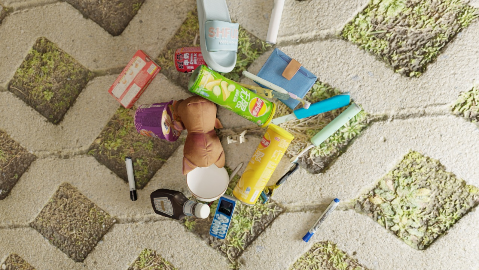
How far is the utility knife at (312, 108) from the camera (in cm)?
87.8
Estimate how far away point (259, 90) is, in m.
0.87
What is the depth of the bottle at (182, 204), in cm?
92.3
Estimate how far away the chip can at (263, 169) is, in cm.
89.4
